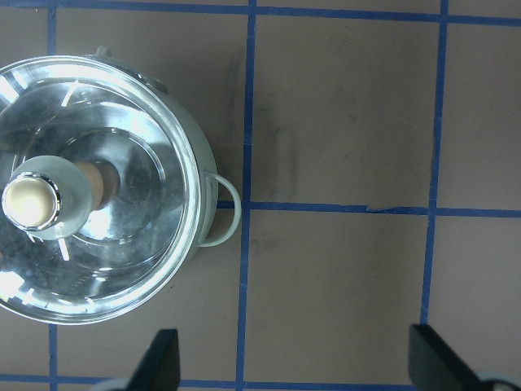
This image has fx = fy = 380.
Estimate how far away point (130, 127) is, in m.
0.401
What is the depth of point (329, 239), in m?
0.481
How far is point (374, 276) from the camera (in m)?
0.486
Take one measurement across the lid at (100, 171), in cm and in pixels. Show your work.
Real size ≈ 23.6 cm
Edges: (100, 63), (100, 320)
Apparent size = 320 - 63 = 257 px
